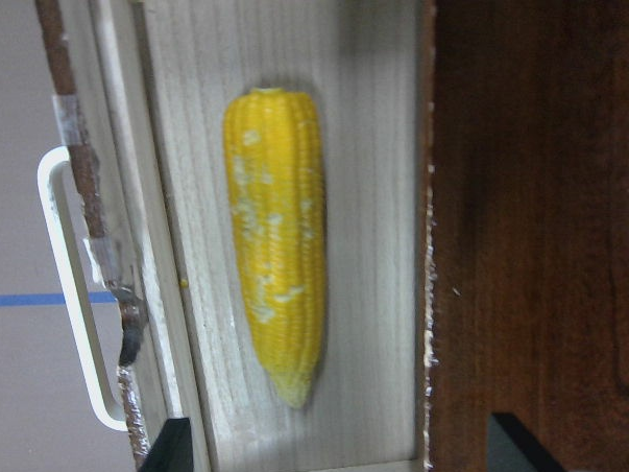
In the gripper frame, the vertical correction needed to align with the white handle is 6.6 centimetres up.
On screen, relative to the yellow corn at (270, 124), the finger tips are lower.
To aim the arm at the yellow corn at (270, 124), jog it 2.6 centimetres to the left and 10.9 centimetres up.
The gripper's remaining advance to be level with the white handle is 9.4 centimetres.
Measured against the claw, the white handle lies left.
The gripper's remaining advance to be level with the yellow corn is 8.0 centimetres.
